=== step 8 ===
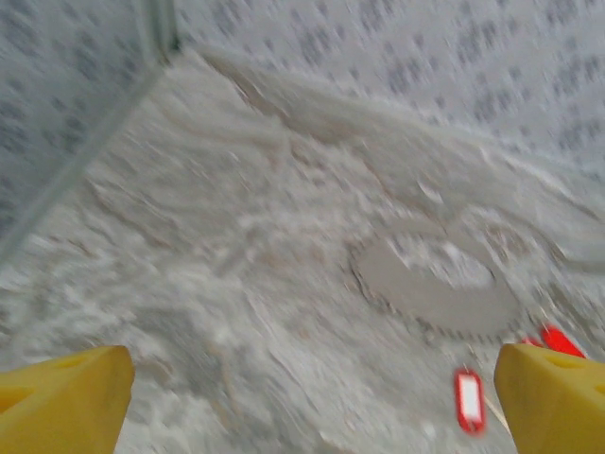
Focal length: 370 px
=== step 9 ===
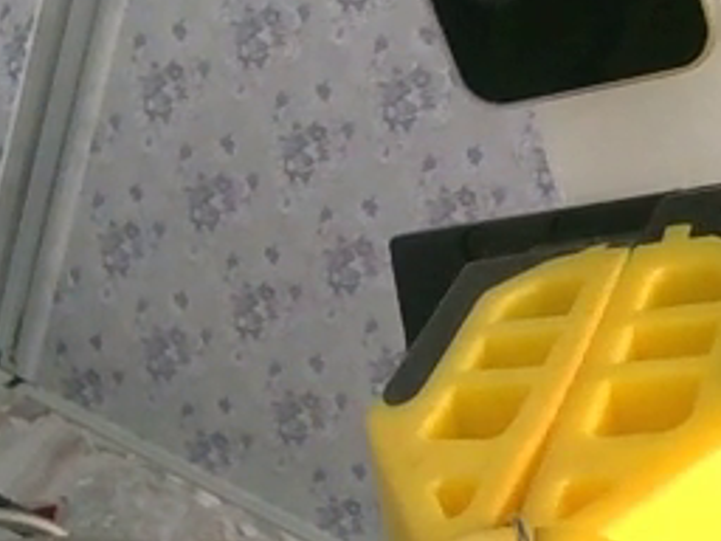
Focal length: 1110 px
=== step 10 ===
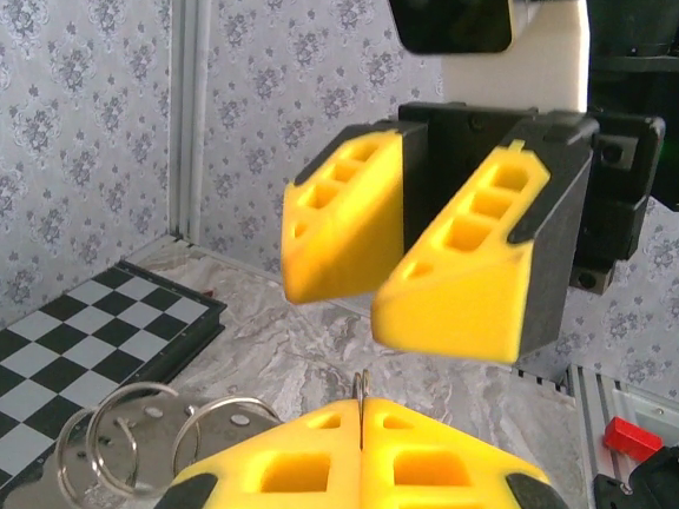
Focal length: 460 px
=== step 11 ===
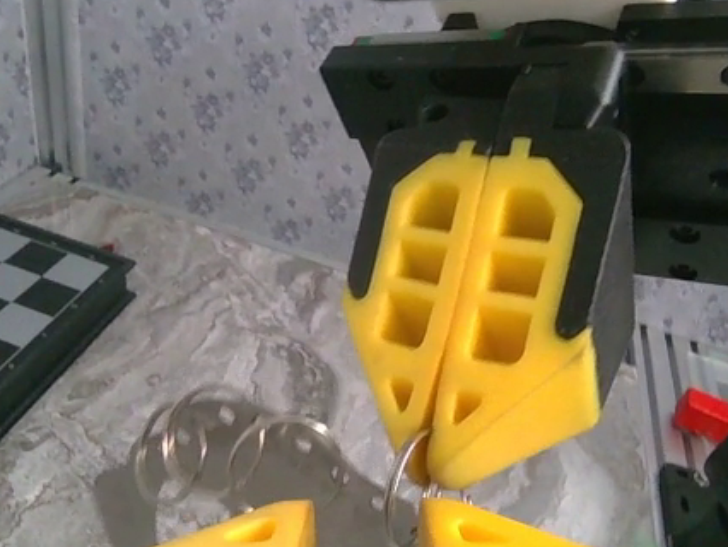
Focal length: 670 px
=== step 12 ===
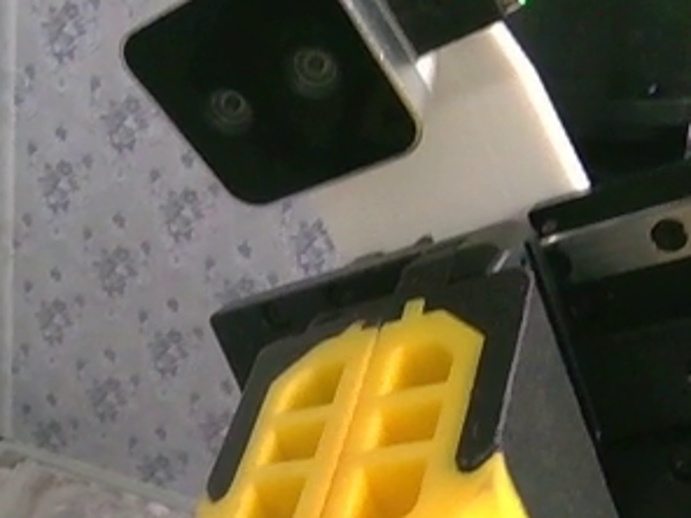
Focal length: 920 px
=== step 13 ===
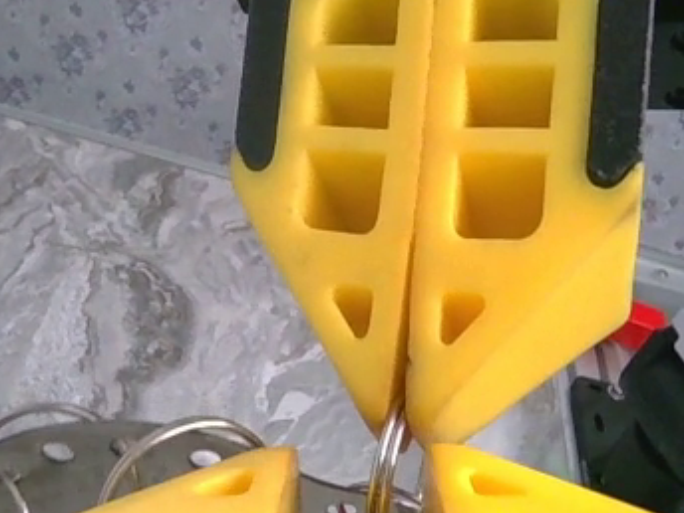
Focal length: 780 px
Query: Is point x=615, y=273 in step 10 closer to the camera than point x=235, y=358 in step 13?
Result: No
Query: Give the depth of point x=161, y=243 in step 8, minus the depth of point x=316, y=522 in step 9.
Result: -54.7 cm
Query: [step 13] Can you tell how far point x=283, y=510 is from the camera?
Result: Around 7.8 cm
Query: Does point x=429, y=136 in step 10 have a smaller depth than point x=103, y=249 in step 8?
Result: Yes
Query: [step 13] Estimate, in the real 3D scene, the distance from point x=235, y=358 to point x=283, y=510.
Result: Around 49.2 cm
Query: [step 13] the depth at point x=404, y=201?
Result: Around 9.4 cm
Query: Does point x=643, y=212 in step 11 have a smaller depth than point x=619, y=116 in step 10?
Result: No
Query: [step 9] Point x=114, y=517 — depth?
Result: Around 74.8 cm
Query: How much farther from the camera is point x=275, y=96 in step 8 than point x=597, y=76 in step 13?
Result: 36.0 cm
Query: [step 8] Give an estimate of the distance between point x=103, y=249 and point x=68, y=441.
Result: Around 27.5 cm
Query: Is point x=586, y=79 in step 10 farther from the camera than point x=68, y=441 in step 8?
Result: Yes
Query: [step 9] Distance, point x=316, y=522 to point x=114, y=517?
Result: Around 17.9 cm
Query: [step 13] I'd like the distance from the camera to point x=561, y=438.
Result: Around 58.5 cm
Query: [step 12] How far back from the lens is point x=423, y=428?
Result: Around 13.0 cm
